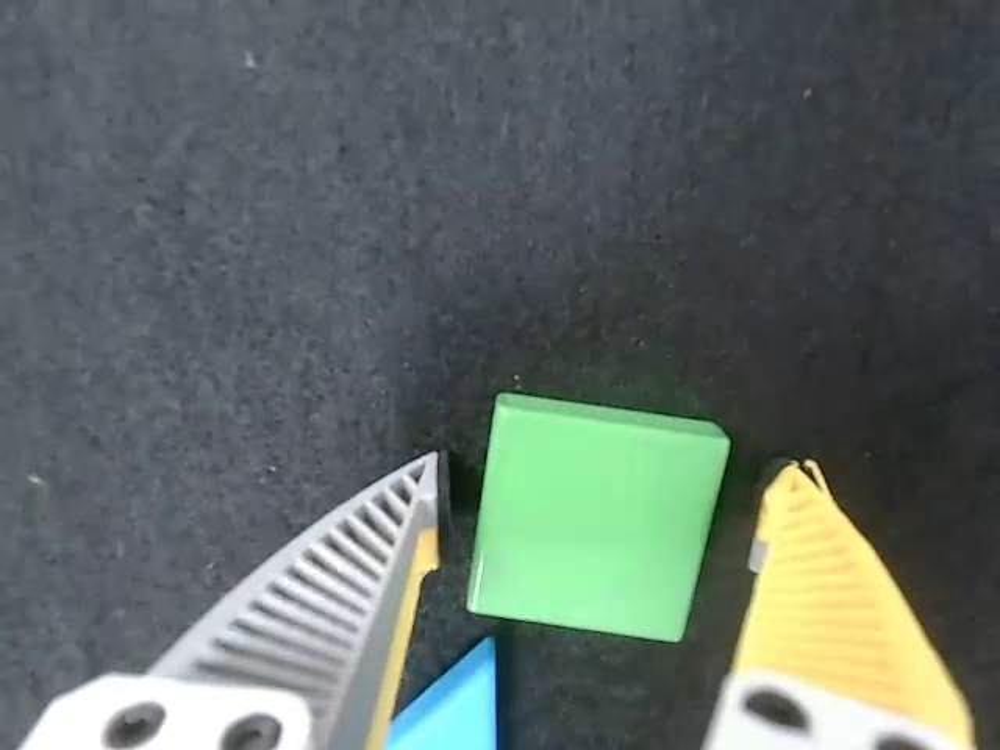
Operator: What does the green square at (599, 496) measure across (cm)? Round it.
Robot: 4 centimeters
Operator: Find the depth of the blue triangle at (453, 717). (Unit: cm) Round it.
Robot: 13 centimeters
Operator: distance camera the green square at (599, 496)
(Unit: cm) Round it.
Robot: 12 centimeters
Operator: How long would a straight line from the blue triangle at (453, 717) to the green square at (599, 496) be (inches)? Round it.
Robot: 2 inches
